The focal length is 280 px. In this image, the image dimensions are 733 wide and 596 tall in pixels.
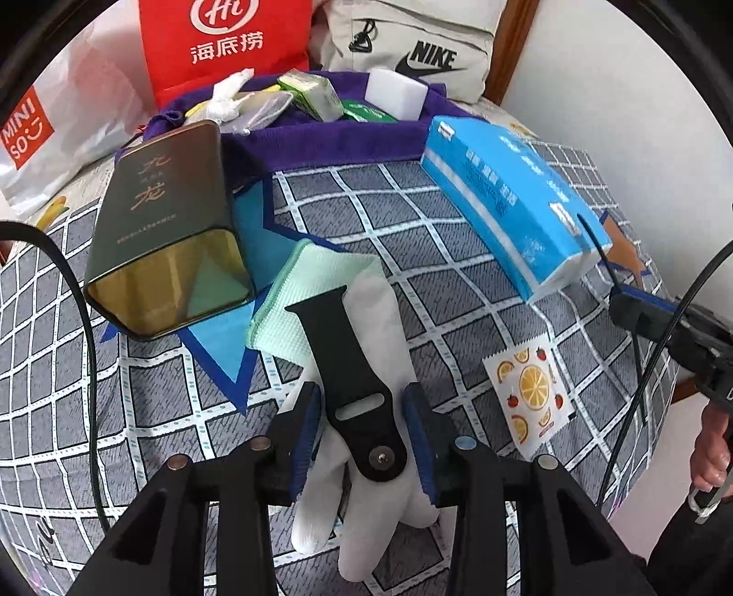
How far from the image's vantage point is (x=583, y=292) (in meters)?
0.185

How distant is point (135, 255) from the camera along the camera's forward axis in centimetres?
8.2

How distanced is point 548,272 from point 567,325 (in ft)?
0.196

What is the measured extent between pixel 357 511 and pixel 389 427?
39 millimetres

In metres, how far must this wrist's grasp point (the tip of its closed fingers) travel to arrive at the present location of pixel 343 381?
0.017

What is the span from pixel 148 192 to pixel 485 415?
0.206 metres

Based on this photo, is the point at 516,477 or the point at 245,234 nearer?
the point at 516,477

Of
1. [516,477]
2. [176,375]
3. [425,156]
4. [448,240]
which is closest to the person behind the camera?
[516,477]

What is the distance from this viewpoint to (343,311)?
0.435 feet

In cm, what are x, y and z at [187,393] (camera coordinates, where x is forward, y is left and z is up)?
(11.8, 8.8, -3.8)

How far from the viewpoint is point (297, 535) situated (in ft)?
0.293

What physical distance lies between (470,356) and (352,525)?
0.104 meters

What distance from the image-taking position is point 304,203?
18.2 cm

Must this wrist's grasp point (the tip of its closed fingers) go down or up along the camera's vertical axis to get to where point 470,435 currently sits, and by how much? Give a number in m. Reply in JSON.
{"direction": "down", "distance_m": 0.025}

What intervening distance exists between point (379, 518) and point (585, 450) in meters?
0.145

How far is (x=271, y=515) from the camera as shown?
100 millimetres

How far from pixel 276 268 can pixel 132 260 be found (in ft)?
0.282

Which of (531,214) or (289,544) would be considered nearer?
(289,544)

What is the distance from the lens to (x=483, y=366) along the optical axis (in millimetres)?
143

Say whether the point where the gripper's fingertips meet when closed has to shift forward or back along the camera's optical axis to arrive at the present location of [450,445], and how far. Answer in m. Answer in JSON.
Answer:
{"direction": "back", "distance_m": 0.055}

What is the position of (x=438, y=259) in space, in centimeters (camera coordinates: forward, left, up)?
(17.9, -5.1, 3.9)

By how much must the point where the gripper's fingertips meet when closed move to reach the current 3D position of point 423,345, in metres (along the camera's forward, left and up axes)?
(0.014, -0.032, 0.021)

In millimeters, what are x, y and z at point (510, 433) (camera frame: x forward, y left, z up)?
(130, -81, -63)

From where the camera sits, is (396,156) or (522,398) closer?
(522,398)

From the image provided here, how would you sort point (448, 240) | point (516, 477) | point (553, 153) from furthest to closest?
point (553, 153) → point (448, 240) → point (516, 477)

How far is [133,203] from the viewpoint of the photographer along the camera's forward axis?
92 millimetres

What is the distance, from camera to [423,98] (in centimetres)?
24.5
